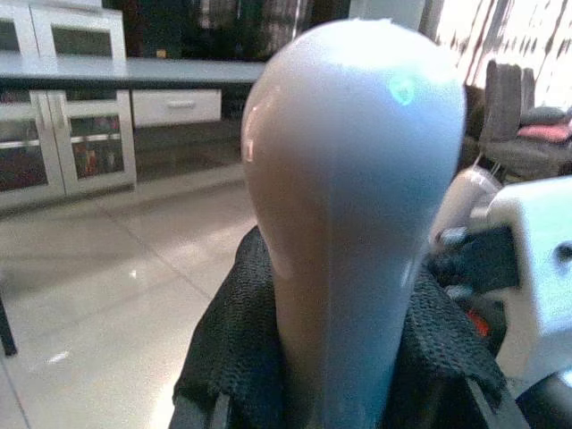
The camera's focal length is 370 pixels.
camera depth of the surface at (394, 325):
5.7 centimetres
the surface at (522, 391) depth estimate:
11.3 centimetres
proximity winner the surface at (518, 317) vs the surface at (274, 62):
The surface at (274, 62)
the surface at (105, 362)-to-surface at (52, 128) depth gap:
49.1 centimetres
